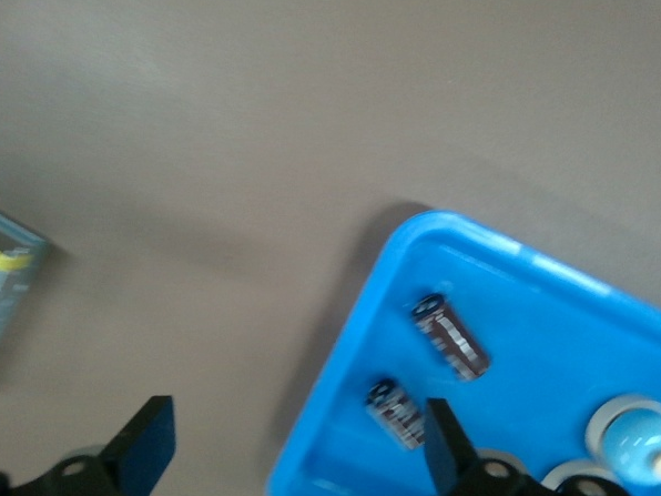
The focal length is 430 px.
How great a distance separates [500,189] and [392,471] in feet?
0.781

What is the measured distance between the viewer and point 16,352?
12.48 inches

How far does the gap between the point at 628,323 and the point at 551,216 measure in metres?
0.095

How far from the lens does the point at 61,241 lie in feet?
0.994

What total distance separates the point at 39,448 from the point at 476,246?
0.370 metres

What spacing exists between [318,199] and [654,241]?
9.80 inches

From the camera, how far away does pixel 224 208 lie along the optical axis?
0.992 feet

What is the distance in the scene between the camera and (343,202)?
0.304 m

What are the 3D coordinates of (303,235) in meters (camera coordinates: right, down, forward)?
(-0.019, -0.009, 0.308)

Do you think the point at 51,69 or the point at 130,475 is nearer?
the point at 130,475

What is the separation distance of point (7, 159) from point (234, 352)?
0.679 ft

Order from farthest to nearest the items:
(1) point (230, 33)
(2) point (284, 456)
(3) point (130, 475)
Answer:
(2) point (284, 456) > (1) point (230, 33) > (3) point (130, 475)

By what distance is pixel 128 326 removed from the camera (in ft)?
1.039

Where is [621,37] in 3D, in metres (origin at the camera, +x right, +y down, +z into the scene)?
(0.193, -0.140, 0.288)

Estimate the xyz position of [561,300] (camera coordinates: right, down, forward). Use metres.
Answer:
(0.172, 0.039, 0.318)

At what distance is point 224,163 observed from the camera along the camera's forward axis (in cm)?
29.7

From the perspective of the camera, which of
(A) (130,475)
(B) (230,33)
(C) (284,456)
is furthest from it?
(C) (284,456)

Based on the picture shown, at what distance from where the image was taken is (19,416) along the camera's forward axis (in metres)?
0.328

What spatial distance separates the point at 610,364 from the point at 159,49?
0.400m

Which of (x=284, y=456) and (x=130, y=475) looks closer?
(x=130, y=475)

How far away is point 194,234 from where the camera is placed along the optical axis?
305 mm

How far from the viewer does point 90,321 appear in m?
0.315

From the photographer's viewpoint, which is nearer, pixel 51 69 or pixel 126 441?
pixel 126 441
